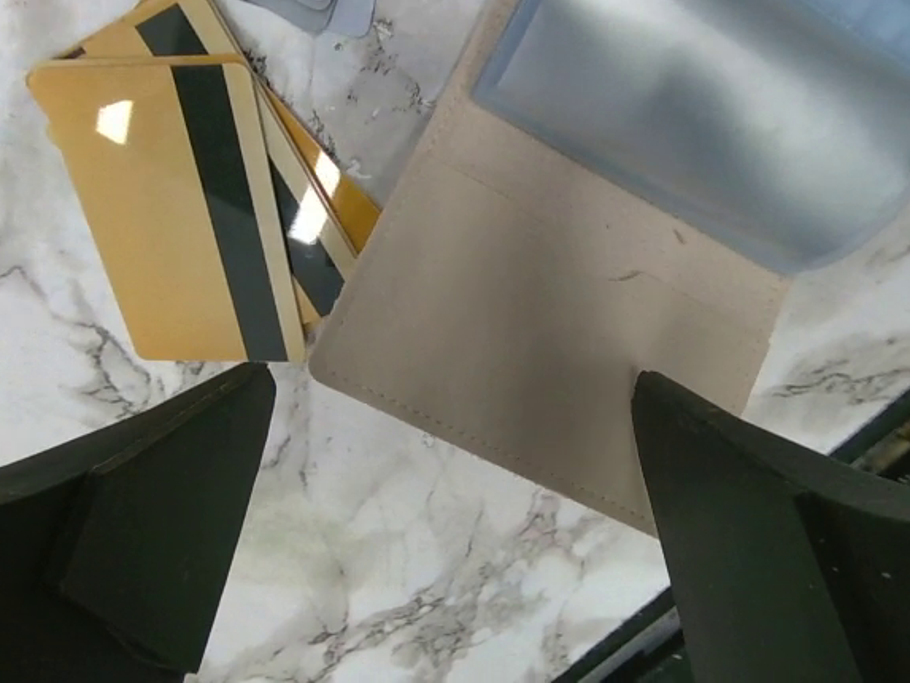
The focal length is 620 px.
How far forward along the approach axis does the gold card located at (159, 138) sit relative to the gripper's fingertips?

about 5.1 cm

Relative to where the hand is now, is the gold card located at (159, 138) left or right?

left

